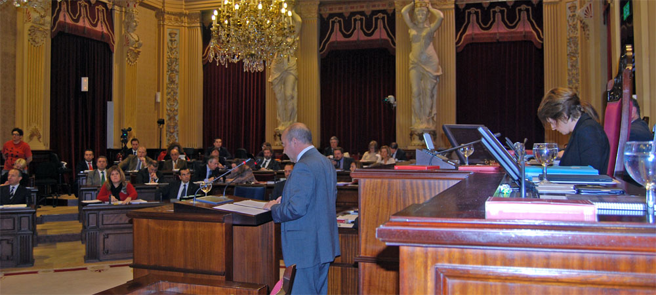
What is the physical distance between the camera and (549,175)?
1.80 m

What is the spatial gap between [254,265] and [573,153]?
1.90 m

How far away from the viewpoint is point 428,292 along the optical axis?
897 millimetres

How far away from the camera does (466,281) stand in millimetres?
893

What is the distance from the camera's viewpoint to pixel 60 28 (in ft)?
32.4

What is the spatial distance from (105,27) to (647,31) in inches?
390

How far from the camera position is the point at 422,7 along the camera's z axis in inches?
409

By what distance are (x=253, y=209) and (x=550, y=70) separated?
30.4 ft

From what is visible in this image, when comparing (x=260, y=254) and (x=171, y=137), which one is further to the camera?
(x=171, y=137)

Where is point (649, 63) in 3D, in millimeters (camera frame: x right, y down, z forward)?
(2985, -776, 4734)

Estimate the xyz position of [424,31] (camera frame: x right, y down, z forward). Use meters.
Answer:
(1.98, -2.38, 10.42)

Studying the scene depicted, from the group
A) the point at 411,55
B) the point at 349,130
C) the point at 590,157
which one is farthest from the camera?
the point at 349,130

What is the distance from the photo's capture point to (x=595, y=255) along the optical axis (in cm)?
83

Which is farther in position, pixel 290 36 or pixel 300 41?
pixel 300 41

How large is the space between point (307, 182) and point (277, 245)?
0.70 meters

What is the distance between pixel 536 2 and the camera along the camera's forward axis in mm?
10969

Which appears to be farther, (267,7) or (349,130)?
(349,130)

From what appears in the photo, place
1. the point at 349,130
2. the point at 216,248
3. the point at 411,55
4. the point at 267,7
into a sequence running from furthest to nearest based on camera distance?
the point at 349,130 > the point at 411,55 > the point at 267,7 > the point at 216,248

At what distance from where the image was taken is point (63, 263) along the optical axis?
532cm

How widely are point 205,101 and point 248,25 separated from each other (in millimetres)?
5454

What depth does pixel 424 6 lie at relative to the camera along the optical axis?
10438mm

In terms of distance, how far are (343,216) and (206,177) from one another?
15.1 ft

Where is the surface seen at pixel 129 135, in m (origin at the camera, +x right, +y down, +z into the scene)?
(-4.37, -0.27, 11.25)
